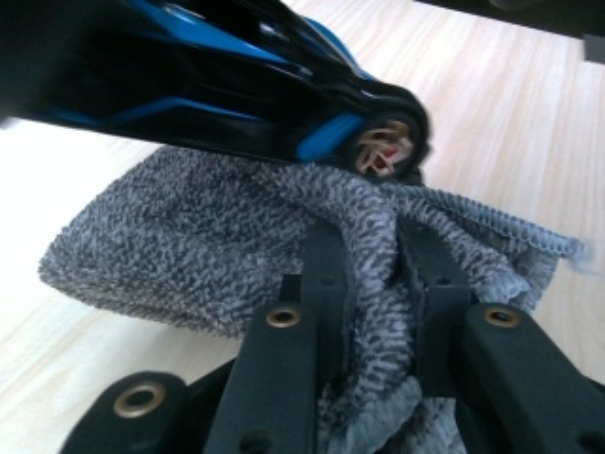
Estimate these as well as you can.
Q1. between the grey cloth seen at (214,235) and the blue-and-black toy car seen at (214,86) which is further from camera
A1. The grey cloth is deeper.

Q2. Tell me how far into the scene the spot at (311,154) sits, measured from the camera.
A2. Estimated at 98 millimeters.

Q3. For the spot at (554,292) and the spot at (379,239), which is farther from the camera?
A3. Farther: the spot at (554,292)

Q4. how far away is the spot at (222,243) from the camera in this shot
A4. 103 millimeters or so.

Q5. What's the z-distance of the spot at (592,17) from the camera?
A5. Maybe 360 millimeters.

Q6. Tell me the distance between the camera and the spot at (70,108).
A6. Maybe 68 millimeters.

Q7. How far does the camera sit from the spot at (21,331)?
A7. I'd say 170 millimeters.

